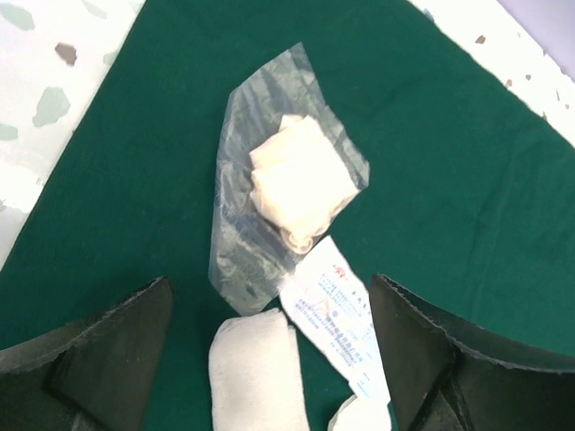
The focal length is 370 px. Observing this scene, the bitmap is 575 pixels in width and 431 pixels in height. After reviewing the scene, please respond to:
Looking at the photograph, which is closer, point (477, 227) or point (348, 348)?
point (348, 348)

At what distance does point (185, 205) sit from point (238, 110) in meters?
0.062

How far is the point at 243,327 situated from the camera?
0.638 feet

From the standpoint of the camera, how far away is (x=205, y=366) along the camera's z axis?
0.634 feet

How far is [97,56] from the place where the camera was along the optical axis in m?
0.187

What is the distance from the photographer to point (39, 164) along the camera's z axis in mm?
171

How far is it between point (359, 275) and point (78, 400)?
189 millimetres

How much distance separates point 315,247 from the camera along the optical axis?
23.0 centimetres

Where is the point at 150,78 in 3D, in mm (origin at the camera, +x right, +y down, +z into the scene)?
(-73, -73, 196)

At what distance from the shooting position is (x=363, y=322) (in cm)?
23.5

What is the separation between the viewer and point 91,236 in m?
0.176

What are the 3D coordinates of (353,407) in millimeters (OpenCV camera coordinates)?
(42, 121, 227)

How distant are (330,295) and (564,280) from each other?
27.3 centimetres

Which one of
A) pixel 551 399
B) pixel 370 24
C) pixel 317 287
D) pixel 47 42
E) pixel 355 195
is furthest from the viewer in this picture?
pixel 370 24

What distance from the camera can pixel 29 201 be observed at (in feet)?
0.550

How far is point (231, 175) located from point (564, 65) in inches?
16.12

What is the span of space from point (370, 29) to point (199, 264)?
0.209m

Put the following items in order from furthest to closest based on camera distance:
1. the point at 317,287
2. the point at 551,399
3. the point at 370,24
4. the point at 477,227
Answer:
1. the point at 477,227
2. the point at 370,24
3. the point at 317,287
4. the point at 551,399

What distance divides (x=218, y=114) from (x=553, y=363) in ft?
0.627

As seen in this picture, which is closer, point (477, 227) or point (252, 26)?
point (252, 26)

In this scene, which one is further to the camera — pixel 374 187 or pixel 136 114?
pixel 374 187

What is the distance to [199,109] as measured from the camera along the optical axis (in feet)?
0.677

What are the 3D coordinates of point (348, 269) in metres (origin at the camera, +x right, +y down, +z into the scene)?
(0.040, 0.035, 0.238)
